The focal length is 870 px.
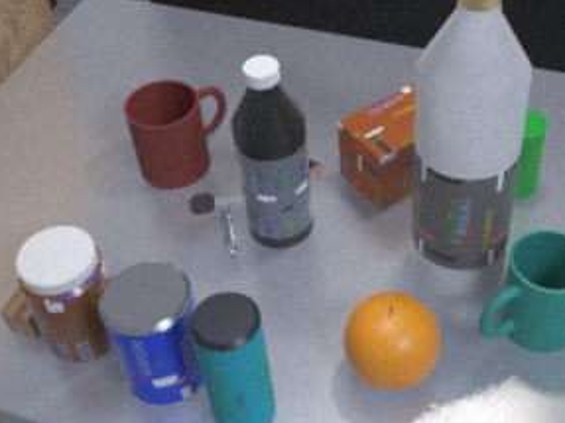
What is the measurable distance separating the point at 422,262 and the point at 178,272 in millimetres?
229

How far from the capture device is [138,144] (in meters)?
0.90

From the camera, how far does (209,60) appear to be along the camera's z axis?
107.9cm

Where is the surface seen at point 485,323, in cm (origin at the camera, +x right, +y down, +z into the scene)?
(16.7, 9.2, 71.8)

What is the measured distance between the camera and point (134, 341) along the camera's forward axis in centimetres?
68.2

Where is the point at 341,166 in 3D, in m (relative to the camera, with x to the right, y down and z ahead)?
(0.062, -0.048, 0.913)

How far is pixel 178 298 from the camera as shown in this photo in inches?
27.25

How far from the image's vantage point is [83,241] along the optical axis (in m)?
0.74

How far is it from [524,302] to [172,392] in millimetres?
302

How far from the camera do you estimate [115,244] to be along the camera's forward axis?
88.4cm

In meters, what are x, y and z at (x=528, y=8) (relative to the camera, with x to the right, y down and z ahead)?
(0.328, -0.270, 1.136)

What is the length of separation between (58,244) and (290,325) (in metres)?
0.22

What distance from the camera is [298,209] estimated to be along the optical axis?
83.0 cm

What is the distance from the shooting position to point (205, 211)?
90.0 centimetres

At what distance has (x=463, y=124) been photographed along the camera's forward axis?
64.8cm
